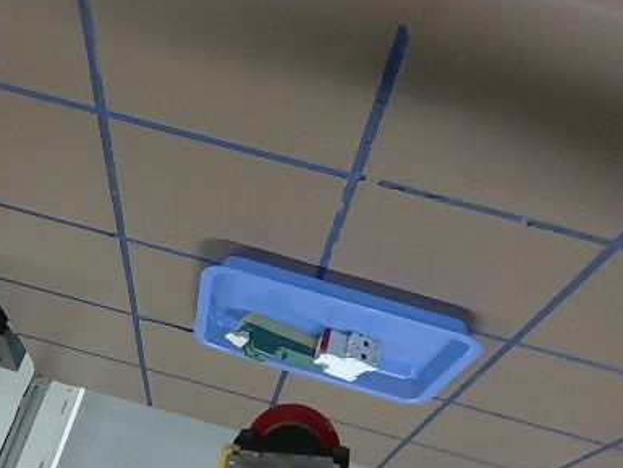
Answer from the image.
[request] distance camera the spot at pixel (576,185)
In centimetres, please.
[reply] That's 62.4 centimetres.
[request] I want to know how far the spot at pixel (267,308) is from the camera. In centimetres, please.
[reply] 95.1 centimetres, roughly.
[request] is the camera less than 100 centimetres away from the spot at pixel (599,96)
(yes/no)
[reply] yes
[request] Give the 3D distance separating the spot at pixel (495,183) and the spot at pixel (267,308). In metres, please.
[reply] Best guess: 0.397 metres.
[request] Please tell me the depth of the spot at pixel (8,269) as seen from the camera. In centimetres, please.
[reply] Its depth is about 103.7 centimetres.
